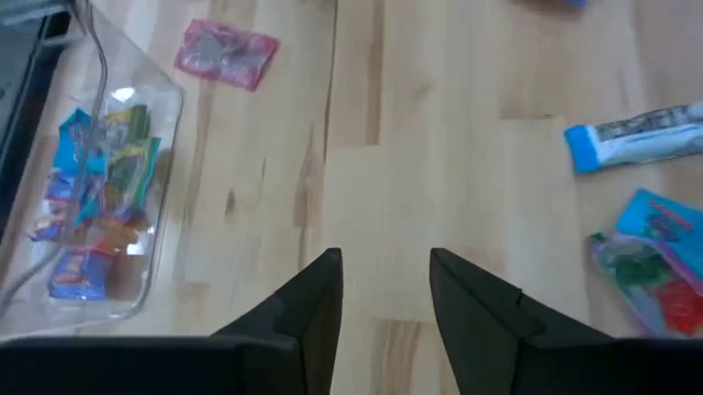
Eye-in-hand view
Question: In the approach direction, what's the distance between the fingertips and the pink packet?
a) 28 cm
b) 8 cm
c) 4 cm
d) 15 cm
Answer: a)

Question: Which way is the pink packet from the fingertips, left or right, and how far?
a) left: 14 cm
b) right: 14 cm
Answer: a)

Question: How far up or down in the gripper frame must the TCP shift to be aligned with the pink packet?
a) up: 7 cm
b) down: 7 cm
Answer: a)

